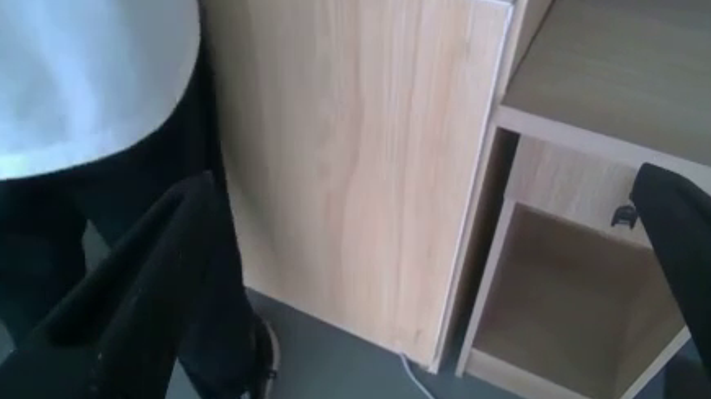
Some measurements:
please estimate depth for the surface at (x=293, y=130)
In centimeters, please. Return JSON. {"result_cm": 73.2}
From this vantage point, how far off is the surface at (x=46, y=354) in centimeters? Return JSON. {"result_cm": 8.0}
Say which is more distant from the camera: the surface at (x=348, y=15) or the surface at (x=350, y=234). Return JSON. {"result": "surface at (x=350, y=234)"}
which one is more distant the surface at (x=239, y=192) or the surface at (x=690, y=264)
Return JSON. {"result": "surface at (x=239, y=192)"}
